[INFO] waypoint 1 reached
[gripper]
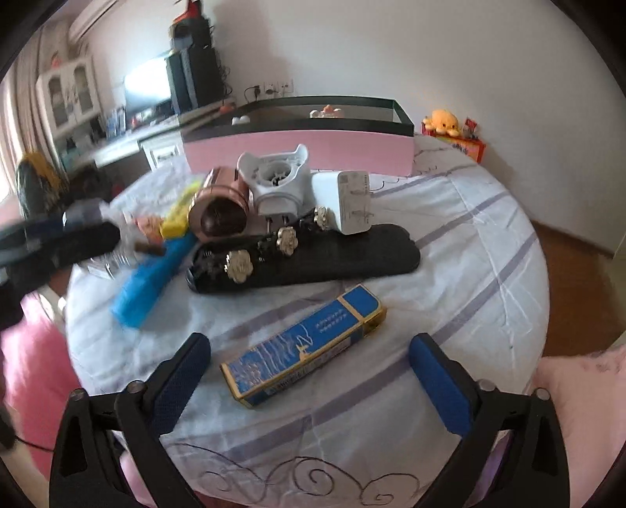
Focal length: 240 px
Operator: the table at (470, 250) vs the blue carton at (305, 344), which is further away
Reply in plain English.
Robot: My answer is the table.
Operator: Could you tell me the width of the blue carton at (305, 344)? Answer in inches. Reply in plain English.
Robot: Approximately 1 inch.
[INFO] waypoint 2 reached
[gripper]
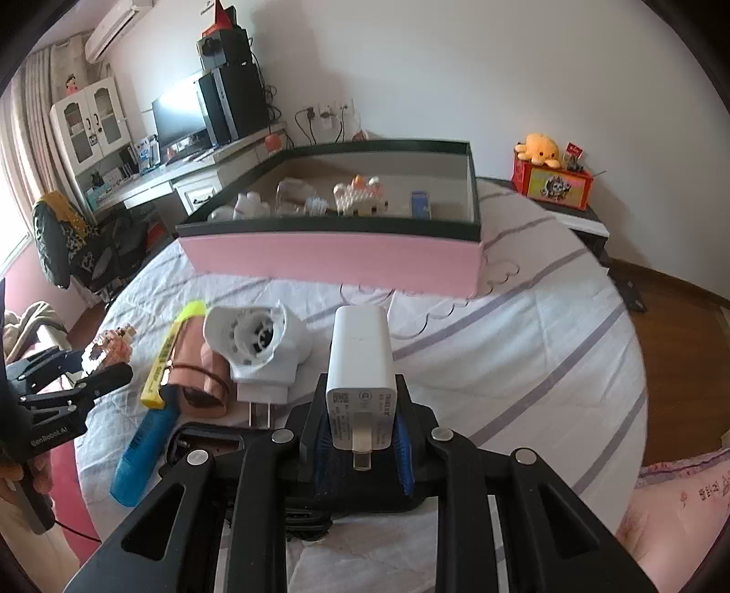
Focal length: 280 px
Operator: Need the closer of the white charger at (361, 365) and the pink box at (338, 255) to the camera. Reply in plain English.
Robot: Going with the white charger.
